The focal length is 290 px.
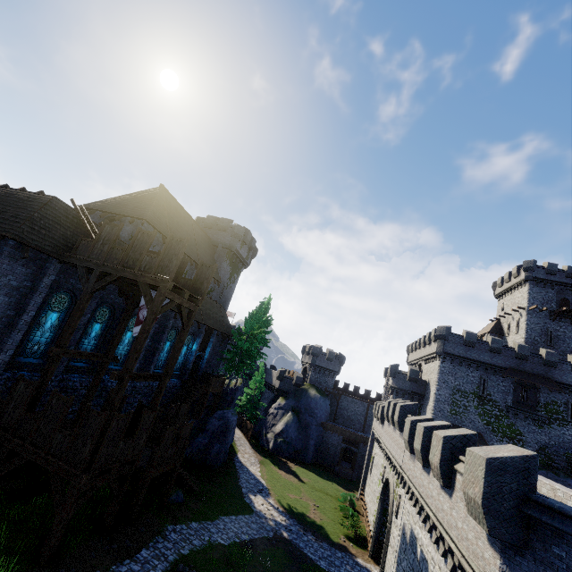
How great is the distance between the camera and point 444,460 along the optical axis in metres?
11.3

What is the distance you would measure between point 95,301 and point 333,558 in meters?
25.2

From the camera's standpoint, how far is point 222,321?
35.4m

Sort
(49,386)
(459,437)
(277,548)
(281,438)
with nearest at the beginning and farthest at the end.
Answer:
(459,437) < (49,386) < (277,548) < (281,438)

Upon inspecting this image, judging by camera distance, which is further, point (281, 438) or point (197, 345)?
point (281, 438)

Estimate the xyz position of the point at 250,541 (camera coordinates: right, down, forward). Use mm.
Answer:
(-2386, 17244, 19328)

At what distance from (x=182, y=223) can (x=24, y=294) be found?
60.6ft

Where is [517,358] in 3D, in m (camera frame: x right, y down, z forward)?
(29.43, 9.28, 36.44)

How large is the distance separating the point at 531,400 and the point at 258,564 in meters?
36.8

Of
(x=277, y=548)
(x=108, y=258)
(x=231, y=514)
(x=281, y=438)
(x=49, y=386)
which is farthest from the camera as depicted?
(x=281, y=438)

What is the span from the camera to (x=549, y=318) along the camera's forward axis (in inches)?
1667

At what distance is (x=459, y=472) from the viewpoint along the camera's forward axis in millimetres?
10430

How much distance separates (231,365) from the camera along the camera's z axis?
34.8 metres

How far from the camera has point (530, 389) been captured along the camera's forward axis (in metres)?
35.8

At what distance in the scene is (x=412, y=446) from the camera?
16.7 m

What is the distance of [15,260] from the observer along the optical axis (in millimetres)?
13289

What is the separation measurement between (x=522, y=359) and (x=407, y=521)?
99.9ft

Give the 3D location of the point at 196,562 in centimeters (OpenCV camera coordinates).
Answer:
(-452, 1393, 1440)

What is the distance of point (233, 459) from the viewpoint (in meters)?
34.7

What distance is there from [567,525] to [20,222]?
2189cm

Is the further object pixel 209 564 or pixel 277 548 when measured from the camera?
pixel 277 548

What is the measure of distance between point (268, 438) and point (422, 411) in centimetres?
2306

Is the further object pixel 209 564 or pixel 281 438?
pixel 281 438
